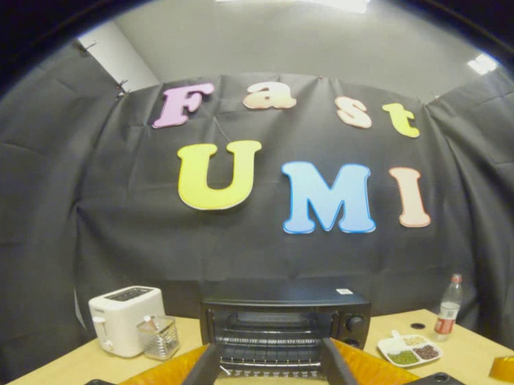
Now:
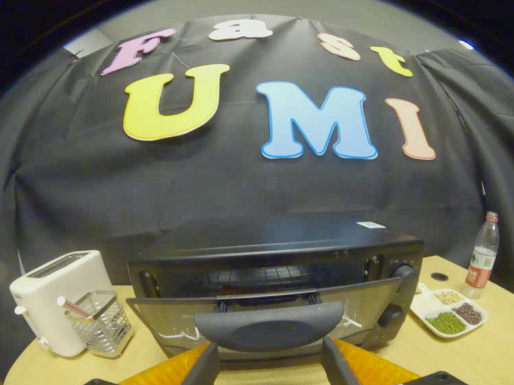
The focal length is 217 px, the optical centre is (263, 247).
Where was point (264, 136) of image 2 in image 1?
[286, 213]
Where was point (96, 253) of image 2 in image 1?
[158, 291]
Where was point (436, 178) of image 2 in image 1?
[429, 242]
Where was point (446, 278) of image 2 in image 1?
[423, 327]
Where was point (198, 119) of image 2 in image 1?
[237, 197]
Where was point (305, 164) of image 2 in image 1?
[315, 238]
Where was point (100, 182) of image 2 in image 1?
[158, 234]
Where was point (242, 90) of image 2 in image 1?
[271, 167]
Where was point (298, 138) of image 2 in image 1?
[311, 216]
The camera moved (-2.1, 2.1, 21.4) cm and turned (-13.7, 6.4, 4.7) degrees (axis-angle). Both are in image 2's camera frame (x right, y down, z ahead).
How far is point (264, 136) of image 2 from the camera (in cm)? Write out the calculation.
Match in image 1: (286, 213)
Lens distortion: too large to triangulate
Depth ≈ 53.2 cm
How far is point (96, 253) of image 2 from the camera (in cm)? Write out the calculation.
Match in image 1: (158, 291)
Lens distortion: too large to triangulate
Depth ≈ 38.2 cm
